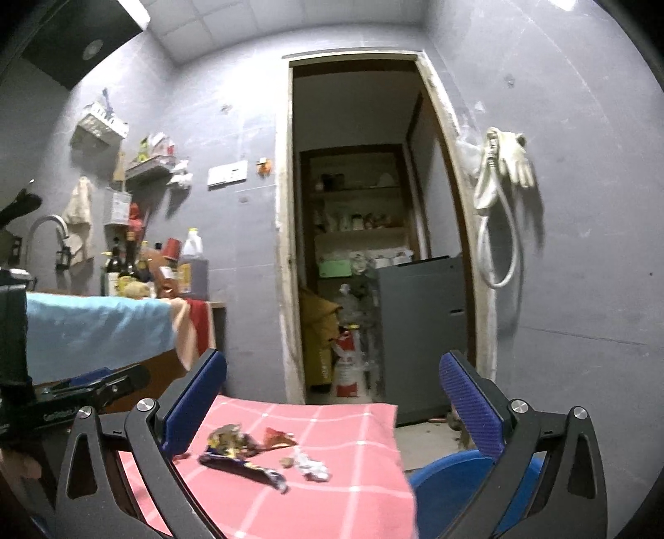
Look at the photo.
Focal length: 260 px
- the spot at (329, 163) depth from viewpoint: 222.8 cm
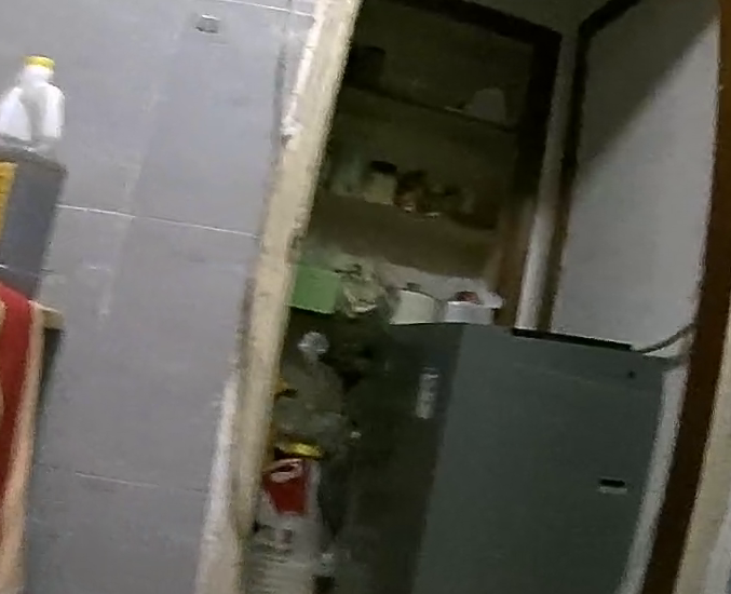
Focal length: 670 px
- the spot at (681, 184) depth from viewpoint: 142.3 cm
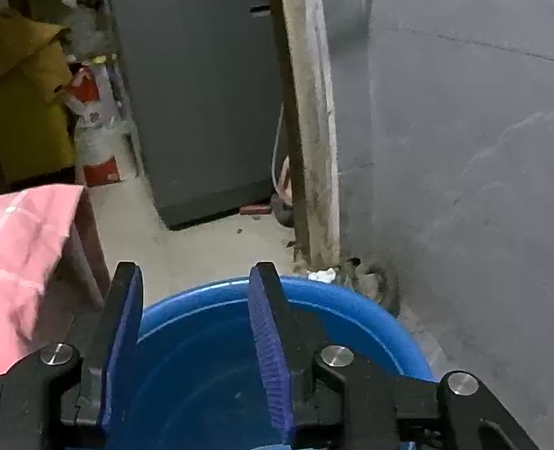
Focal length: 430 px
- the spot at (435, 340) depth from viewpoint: 81.0 cm
